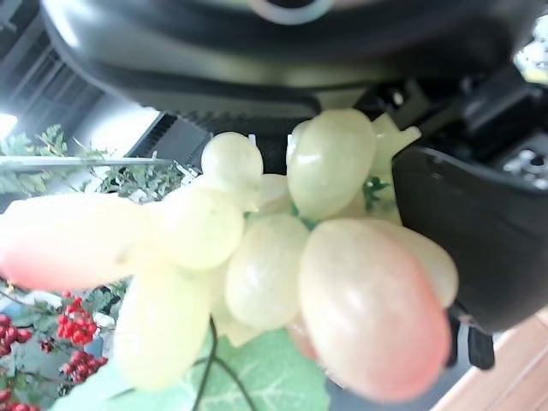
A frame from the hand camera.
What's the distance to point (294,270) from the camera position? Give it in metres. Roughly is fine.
0.07 m
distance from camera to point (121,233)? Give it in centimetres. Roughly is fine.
6 cm
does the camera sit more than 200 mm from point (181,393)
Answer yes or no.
no
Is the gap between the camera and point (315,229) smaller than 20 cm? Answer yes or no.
yes
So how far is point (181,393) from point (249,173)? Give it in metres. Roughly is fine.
0.07 m
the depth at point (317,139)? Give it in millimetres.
66 mm
